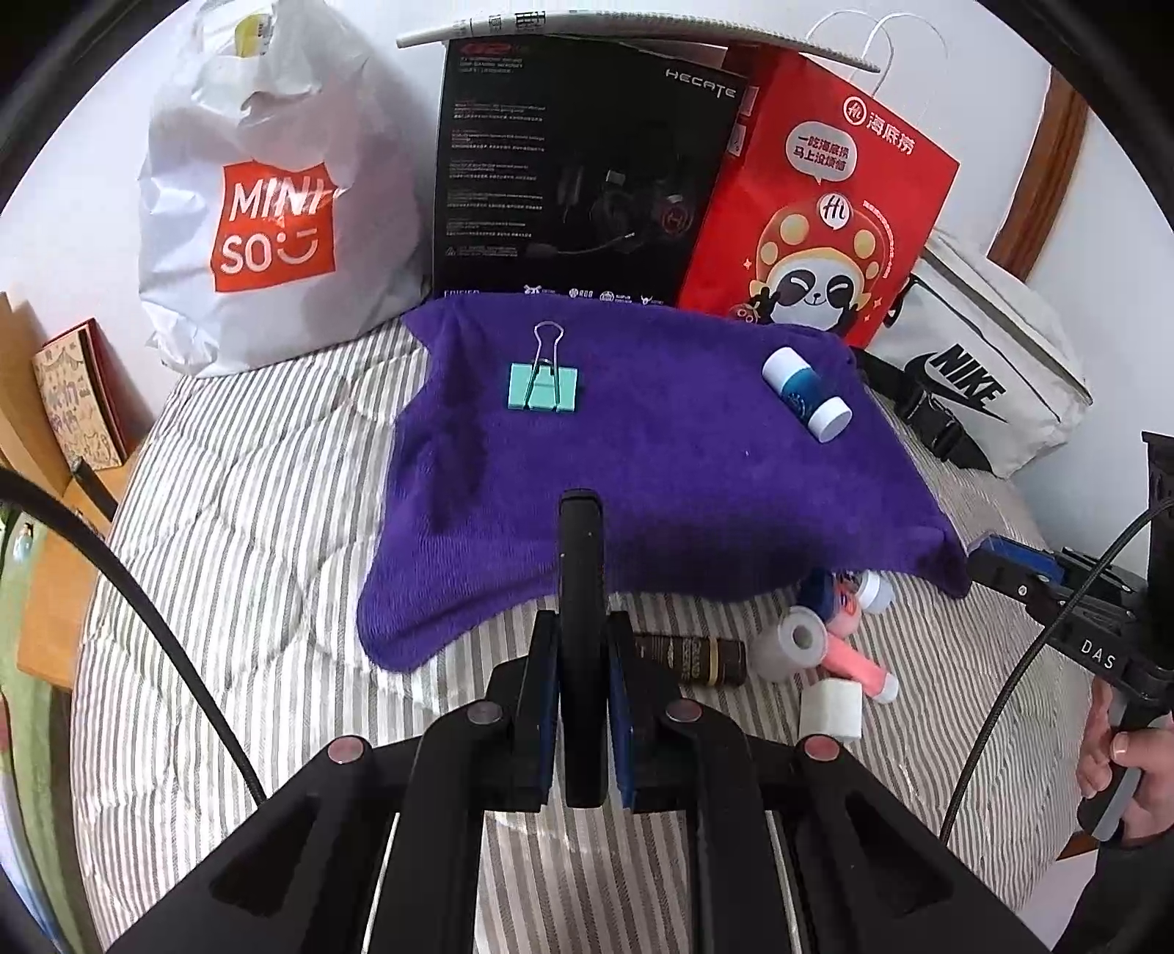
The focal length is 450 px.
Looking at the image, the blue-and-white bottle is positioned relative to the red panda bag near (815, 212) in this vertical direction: down.
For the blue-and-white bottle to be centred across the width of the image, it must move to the left.
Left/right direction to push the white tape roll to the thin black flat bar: left.
